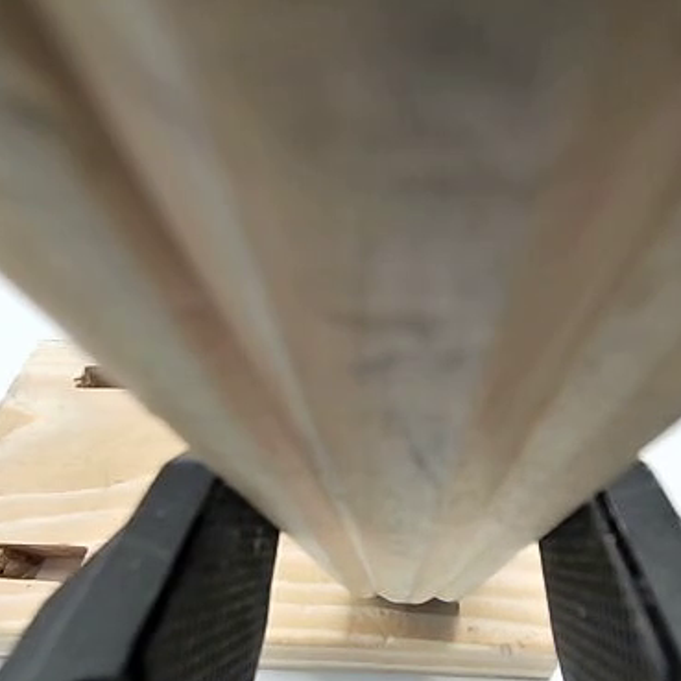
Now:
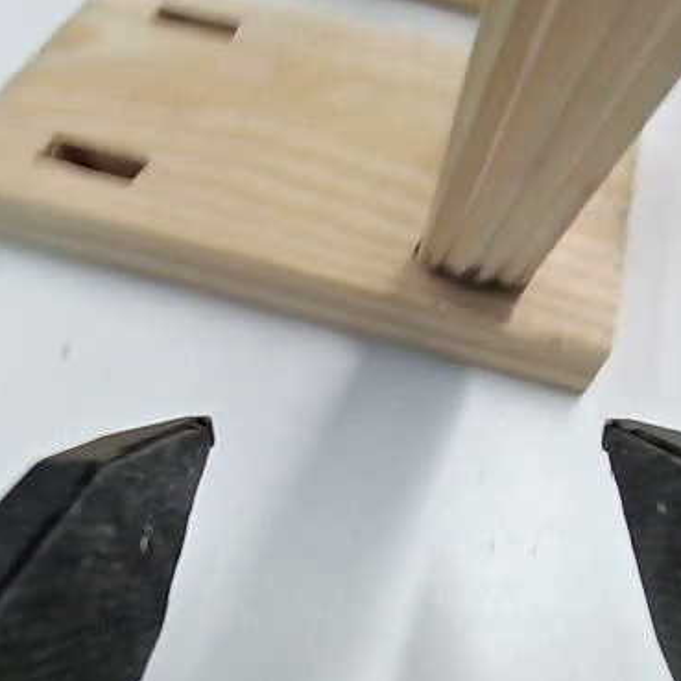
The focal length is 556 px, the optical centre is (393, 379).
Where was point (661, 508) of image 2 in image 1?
on the gripper
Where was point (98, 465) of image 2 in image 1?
on the gripper
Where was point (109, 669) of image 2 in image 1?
on the gripper
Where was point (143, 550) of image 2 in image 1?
on the gripper
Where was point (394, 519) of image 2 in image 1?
out of view
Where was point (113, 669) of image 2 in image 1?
on the gripper
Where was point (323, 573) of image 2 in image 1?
out of view
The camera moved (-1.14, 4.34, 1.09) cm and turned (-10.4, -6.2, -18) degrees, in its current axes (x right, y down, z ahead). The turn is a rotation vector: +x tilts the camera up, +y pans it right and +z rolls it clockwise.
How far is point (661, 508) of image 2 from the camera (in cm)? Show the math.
Same point in image 1: it moves with the camera, so can't triangulate
Depth by eye ~ 8.0 cm
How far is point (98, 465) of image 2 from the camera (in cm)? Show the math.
Same point in image 1: it moves with the camera, so can't triangulate
Depth by eye ~ 6.7 cm
